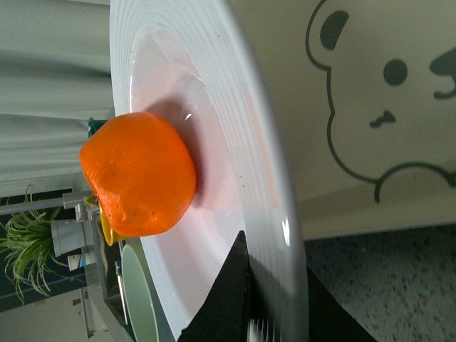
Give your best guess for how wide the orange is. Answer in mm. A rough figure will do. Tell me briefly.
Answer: Something like 52 mm.
